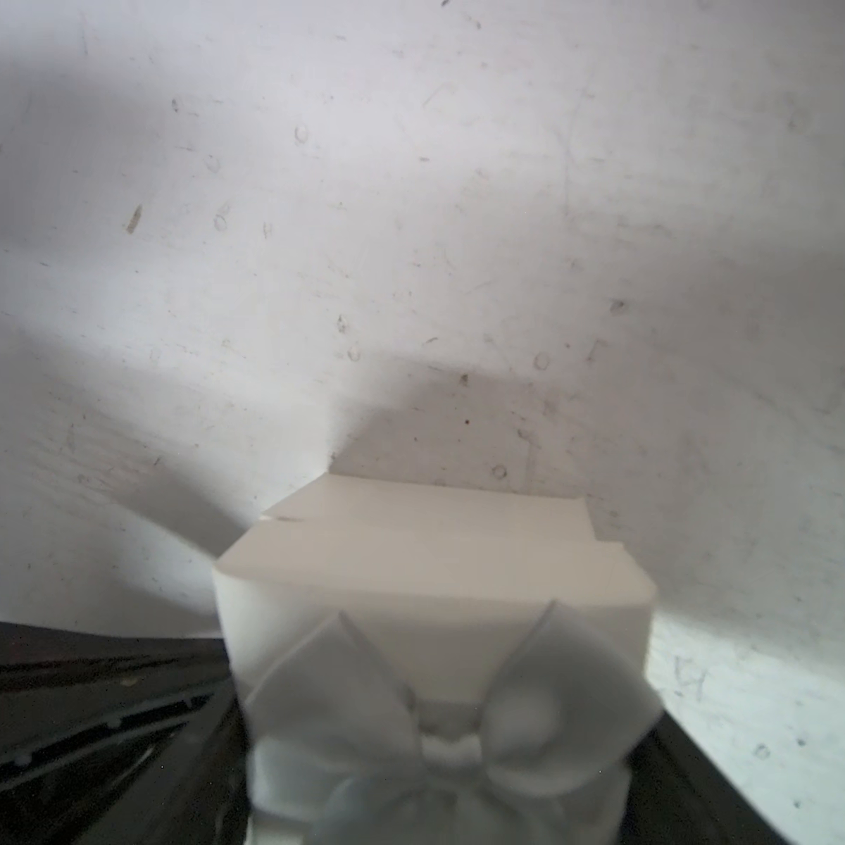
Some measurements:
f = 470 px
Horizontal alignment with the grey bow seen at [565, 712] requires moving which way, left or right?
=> right
